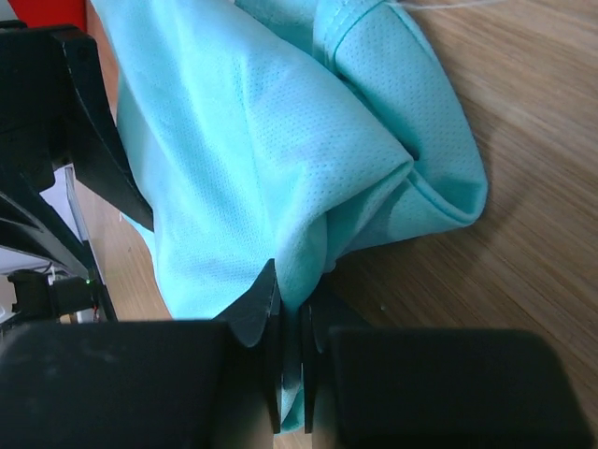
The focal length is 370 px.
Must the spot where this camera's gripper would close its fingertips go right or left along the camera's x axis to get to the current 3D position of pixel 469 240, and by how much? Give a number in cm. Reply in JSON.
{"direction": "right", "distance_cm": 4.7}

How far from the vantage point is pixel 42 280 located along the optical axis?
0.594 metres

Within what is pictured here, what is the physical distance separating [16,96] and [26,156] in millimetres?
38

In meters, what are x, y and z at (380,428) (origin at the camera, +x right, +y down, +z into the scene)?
(0.007, 0.018, 0.031)

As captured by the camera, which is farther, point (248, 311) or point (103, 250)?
point (103, 250)

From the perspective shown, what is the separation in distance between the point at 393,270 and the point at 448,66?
61 millimetres

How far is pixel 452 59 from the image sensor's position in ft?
0.300

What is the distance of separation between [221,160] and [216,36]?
0.150 feet

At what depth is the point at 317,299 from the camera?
0.099 m

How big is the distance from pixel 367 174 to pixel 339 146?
0.034 feet

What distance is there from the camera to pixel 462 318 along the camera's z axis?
0.332 feet

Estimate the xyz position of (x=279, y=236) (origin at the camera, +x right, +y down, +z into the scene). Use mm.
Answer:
(-6, 3, 105)

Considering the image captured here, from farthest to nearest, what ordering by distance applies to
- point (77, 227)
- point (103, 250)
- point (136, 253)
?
point (77, 227) > point (103, 250) > point (136, 253)

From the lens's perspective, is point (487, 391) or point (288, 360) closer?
point (487, 391)

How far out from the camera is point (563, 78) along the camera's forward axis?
0.243ft

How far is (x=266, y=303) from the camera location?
0.095 meters

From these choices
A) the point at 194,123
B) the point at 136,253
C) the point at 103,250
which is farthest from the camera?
the point at 103,250

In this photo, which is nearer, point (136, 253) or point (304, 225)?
point (304, 225)

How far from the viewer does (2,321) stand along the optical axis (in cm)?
52.0

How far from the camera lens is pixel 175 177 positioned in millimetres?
172

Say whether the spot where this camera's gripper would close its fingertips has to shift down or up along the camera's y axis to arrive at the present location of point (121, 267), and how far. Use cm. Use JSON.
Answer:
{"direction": "down", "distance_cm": 3.8}

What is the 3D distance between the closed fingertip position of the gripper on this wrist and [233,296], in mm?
34

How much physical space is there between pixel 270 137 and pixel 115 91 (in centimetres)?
32.9

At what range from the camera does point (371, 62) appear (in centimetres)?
9.9

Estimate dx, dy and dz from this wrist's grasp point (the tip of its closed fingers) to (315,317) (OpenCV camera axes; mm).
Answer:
(6, 4, -63)

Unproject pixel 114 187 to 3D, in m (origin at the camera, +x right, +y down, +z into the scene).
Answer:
(-0.120, -0.024, 0.235)

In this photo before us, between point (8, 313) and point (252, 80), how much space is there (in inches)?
23.50
